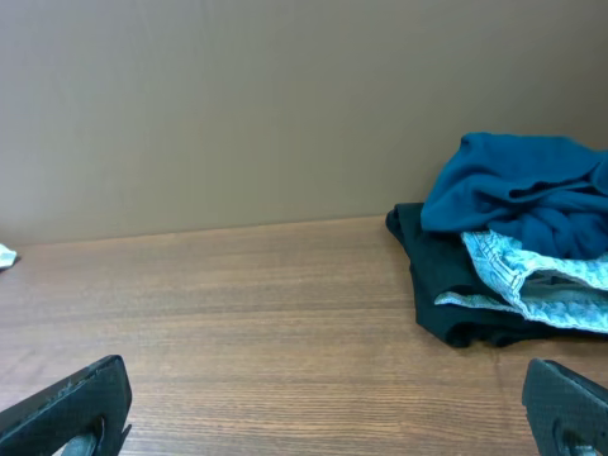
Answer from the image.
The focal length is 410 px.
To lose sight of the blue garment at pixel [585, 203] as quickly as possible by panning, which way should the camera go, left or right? left
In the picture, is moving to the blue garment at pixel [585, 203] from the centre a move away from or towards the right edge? towards
